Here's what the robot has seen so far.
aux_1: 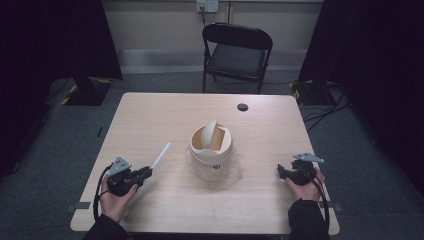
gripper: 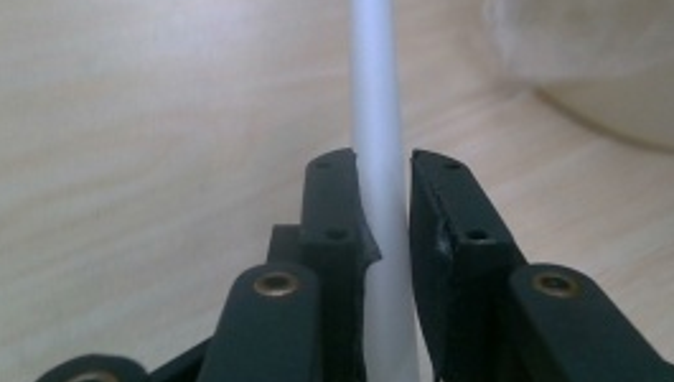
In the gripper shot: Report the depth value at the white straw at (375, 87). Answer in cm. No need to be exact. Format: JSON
{"estimate_cm": 12}
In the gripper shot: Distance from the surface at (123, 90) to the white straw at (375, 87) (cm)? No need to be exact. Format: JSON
{"estimate_cm": 11}
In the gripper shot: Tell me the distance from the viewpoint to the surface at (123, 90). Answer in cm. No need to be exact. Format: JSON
{"estimate_cm": 19}
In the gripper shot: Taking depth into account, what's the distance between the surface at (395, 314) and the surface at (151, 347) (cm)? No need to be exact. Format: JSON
{"estimate_cm": 8}
